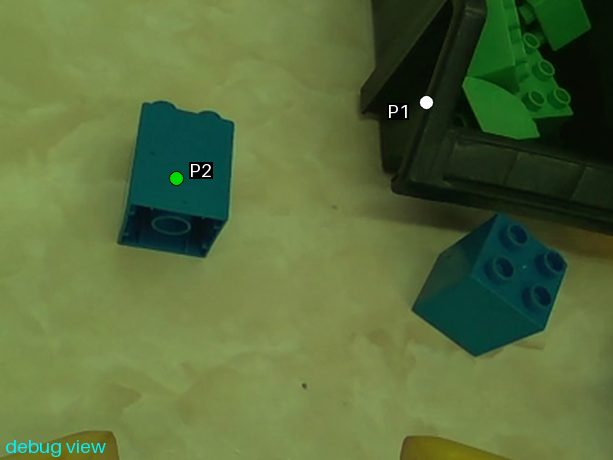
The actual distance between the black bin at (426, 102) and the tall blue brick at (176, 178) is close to 9.1 cm.
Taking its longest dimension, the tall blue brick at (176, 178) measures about 4.8 cm.
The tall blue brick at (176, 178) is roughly 3.2 cm across.
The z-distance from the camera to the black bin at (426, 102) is 20.8 cm.
